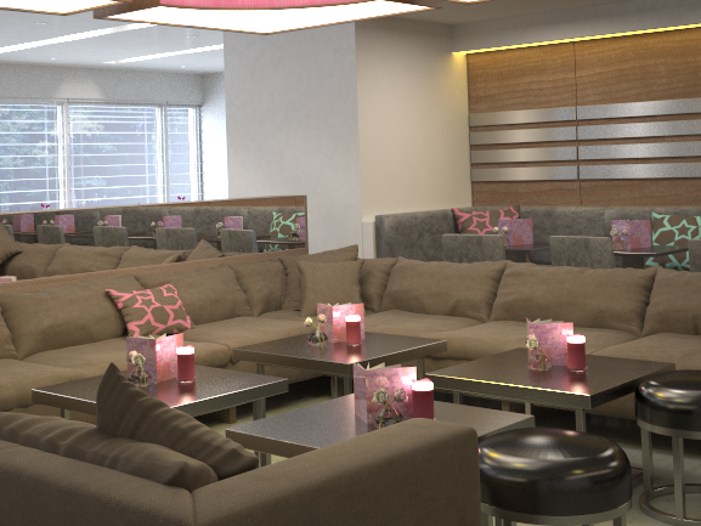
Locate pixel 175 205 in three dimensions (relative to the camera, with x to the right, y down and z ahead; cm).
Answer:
(-95, -31, 581)

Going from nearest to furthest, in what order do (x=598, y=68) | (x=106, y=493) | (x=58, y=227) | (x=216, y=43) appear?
(x=106, y=493) < (x=58, y=227) < (x=598, y=68) < (x=216, y=43)

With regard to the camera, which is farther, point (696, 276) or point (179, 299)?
point (179, 299)

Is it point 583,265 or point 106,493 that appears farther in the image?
point 583,265

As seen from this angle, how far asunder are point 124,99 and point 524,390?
10.6 meters

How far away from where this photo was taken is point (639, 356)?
442 centimetres

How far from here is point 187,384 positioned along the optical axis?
12.9 feet

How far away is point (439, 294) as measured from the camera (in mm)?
5574

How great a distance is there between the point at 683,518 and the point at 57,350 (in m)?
2.70

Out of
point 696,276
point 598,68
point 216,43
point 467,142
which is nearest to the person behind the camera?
point 696,276

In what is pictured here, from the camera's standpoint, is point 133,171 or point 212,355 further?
point 133,171

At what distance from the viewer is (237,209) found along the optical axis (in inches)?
243

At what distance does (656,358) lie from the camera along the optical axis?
14.3 feet

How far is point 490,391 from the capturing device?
12.6 feet

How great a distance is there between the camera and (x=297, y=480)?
6.45 feet

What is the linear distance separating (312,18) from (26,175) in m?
8.31

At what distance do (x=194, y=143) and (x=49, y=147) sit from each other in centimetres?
235

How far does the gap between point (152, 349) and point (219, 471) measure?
1.93 m

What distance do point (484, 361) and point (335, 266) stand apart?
5.60 feet

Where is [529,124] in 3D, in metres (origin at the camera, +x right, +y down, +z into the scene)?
(1.26, -0.98, 7.63)

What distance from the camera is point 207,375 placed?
4.07 meters

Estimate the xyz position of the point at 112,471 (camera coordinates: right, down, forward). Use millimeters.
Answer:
(-445, 387, 2041)

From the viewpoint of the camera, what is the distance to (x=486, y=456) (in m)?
2.88
